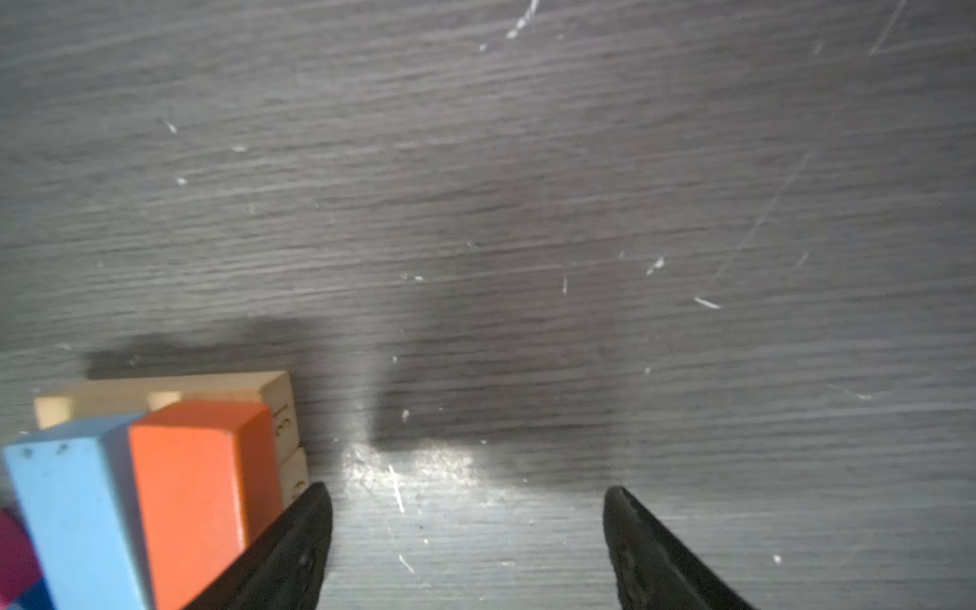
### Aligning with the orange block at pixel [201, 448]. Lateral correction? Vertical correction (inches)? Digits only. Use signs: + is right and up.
[-2.7, 0.7]

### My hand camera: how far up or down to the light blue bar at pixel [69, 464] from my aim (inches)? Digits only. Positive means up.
0.4

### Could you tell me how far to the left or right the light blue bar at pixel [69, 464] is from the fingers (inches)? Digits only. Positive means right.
-4.2

